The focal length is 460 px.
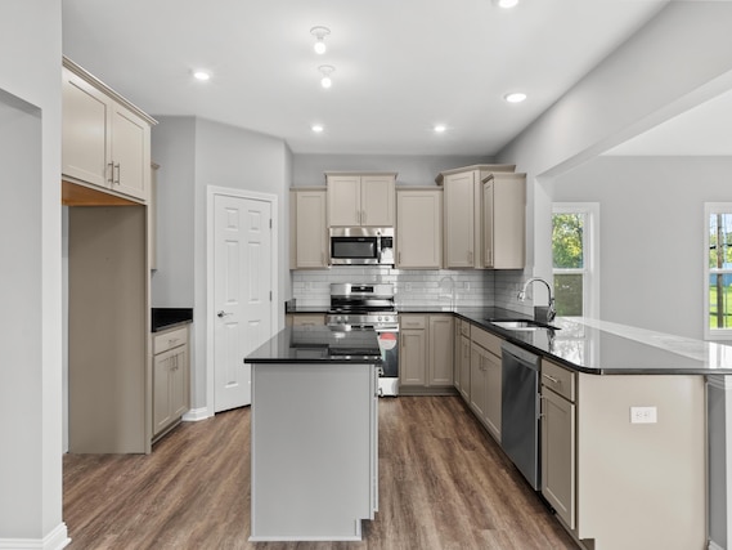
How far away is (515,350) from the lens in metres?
2.96

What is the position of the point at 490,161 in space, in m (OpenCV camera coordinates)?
(1.51, -1.37, 5.60)

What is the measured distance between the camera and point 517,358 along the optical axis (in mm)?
2900

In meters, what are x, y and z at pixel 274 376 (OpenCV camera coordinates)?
(-0.44, 0.49, 2.23)

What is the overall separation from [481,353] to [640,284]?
8.42 ft

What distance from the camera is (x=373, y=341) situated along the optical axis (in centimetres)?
272

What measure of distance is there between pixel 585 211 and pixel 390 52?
133 inches

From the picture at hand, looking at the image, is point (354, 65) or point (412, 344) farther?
point (412, 344)

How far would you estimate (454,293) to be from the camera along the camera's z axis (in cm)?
562

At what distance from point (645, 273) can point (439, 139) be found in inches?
109

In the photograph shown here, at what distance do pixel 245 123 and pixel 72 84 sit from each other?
6.36 ft

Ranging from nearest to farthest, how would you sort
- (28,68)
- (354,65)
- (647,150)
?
(28,68) < (354,65) < (647,150)

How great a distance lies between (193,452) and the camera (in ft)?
11.1

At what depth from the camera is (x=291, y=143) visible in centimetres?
504

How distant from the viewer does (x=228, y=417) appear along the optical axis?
4.20 meters

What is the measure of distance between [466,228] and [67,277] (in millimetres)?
3758

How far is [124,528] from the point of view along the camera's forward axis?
93.2 inches

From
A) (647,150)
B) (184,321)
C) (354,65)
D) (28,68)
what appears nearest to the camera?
(28,68)

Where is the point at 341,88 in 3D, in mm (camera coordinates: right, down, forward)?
(-187, -1425, 3539)

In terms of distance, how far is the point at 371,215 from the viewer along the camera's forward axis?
17.1ft

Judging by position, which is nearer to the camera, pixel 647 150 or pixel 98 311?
pixel 98 311

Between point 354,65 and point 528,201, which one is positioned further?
point 528,201

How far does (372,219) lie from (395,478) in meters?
2.96
